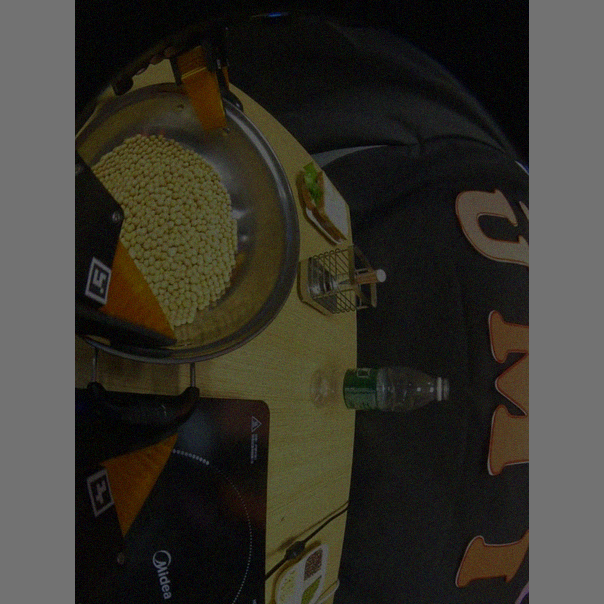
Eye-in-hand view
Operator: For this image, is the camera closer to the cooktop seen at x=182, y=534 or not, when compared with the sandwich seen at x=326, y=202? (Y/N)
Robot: Y
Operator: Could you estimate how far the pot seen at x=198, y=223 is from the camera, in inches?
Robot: approximately 9 inches
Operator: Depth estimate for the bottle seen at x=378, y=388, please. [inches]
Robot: approximately 13 inches
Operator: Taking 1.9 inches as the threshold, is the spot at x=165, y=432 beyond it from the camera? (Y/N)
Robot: Y
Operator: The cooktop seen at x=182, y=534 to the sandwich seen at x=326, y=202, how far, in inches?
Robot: approximately 21 inches
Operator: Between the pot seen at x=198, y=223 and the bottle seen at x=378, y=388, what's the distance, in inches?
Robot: approximately 12 inches
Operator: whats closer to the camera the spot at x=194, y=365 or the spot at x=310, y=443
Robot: the spot at x=194, y=365
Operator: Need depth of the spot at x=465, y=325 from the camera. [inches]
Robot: approximately 20 inches
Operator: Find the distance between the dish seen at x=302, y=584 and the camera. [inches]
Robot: approximately 9 inches
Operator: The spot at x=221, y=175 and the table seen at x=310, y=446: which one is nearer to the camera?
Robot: the spot at x=221, y=175
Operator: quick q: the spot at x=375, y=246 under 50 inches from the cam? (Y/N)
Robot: Y
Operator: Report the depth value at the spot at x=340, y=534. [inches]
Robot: approximately 15 inches
